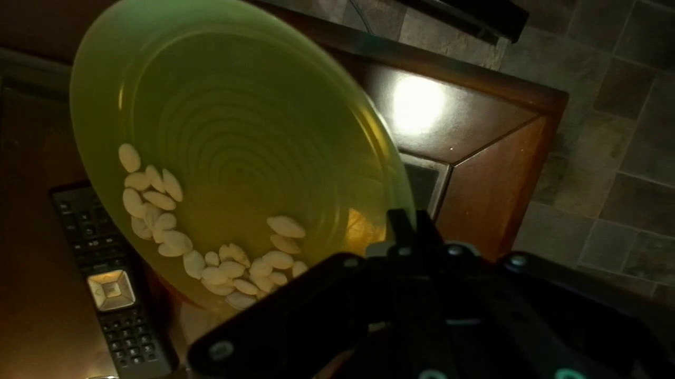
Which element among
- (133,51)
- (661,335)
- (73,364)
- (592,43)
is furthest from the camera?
(592,43)

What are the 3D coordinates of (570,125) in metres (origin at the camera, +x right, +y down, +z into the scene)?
(0.675, -0.197, 1.137)

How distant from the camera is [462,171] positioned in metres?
0.354

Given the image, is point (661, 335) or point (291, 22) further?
point (291, 22)

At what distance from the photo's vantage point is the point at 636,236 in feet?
4.035

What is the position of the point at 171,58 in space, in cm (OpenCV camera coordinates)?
(-7.9, -6.3, 18.2)

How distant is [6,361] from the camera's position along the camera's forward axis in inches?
14.77

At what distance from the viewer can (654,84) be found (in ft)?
3.644

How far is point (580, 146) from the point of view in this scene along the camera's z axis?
1.155 metres

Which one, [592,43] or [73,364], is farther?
[592,43]

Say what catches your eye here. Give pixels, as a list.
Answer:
- yellow plate [237, 116]

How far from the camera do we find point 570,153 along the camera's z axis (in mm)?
1159

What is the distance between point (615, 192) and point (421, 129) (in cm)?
115.1

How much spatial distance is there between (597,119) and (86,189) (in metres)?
1.279

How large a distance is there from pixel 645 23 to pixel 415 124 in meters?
1.134

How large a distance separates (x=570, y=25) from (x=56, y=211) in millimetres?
1232

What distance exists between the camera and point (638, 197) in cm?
119.7

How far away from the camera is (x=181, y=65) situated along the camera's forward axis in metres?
0.183
